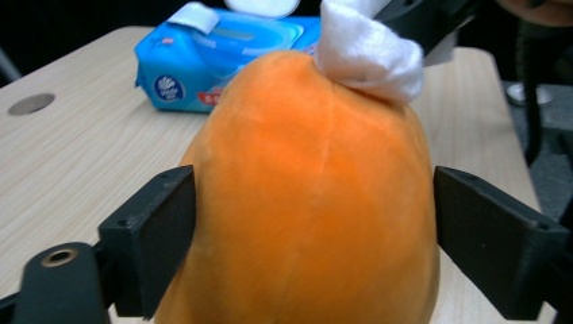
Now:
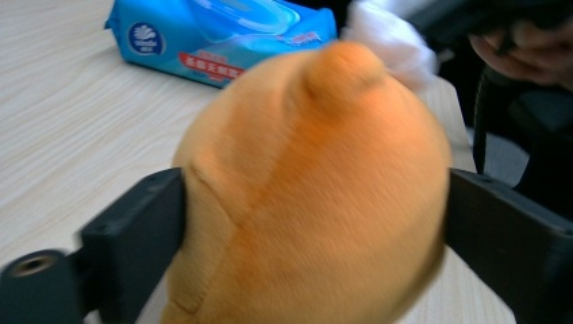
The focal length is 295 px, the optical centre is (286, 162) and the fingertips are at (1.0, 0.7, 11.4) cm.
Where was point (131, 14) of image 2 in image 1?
[152, 70]
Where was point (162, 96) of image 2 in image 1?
[191, 133]
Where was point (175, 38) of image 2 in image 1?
[191, 82]
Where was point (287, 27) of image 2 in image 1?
[290, 44]
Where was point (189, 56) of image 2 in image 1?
[206, 94]
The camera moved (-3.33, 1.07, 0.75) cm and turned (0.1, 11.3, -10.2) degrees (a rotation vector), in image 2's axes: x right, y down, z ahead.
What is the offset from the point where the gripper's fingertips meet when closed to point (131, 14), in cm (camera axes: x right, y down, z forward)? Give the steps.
Match in image 1: (152, 70)
Lens distortion: small
Without the rotation = (152, 70) rotated by (-0.1, -11.3, 10.2) degrees = (96, 30)
Shift in x = 96 - 131 = -35 px
Pixels from centre = 96 - 286 = -190 px
Depth = (focal length · move right - pixels from centre · move ahead) / shift = (295 · (-3.33) - (-190) · 0.75) / (-35) = (-982.35 - (-142.5)) / (-35) = -839.85 / (-35) = 24.0 cm
Right of the camera ≈ -12.8 cm
Down from the camera ≈ -12.2 cm
Offset = (right, down, depth) - fingertips = (-12.8, -12.2, 24.0) - (1.0, 0.7, 11.4) = (-13.8, -12.9, 12.6) cm
Is that point where the fingertips would close? no
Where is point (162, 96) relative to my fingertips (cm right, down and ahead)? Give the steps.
Match in image 1: (191, 133)
Lens distortion: small
Without the rotation = (191, 133) rotated by (-0.1, -11.3, 10.2) degrees = (129, 108)
Shift in x = 129 - 162 = -33 px
Pixels from centre = 129 - 286 = -157 px
Depth = (focal length · move right - pixels from centre · move ahead) / shift = (295 · (-3.33) - (-157) · 0.75) / (-33) = (-982.35 - (-117.75)) / (-33) = -864.6 / (-33) = 26.2 cm
Right of the camera = (x - centre x) · depth / focal length = (162 - 286) · 26.2 / 295 = -11.0 cm
Down from the camera = (y - centre y) · depth / focal length = (96 - 162) · 26.2 / 295 = -5.9 cm
Offset = (right, down, depth) - fingertips = (-11.0, -5.9, 26.2) - (1.0, 0.7, 11.4) = (-12.0, -6.6, 14.8) cm
Is that point where the fingertips would close? no
